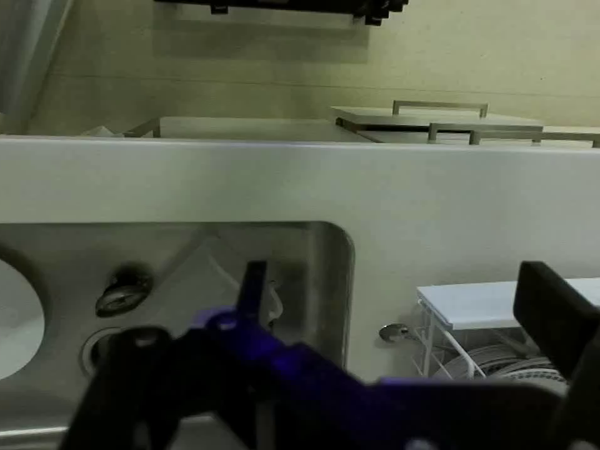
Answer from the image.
depth to point (472, 59): 144 cm
farther of point (277, 171) and point (240, 269): point (240, 269)
d(point (240, 269), point (327, 27)): 90 cm
point (327, 27) depth: 135 cm
lens-to-point (583, 43) distance: 148 cm
straight-line distance point (472, 59) to point (277, 171): 113 cm
farther of point (157, 162) and point (500, 49): point (500, 49)
Euclidean distance point (583, 43) to point (500, 49): 29 cm
